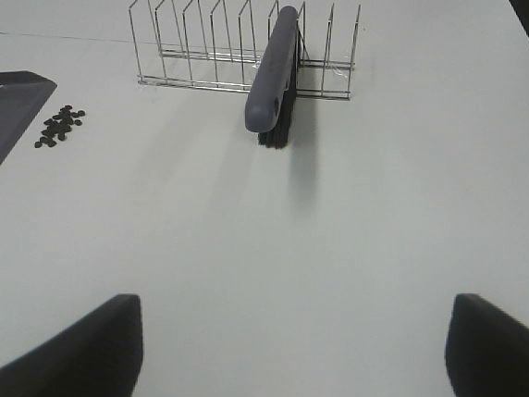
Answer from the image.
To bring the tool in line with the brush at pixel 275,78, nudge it left.
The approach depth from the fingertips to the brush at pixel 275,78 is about 35 centimetres.
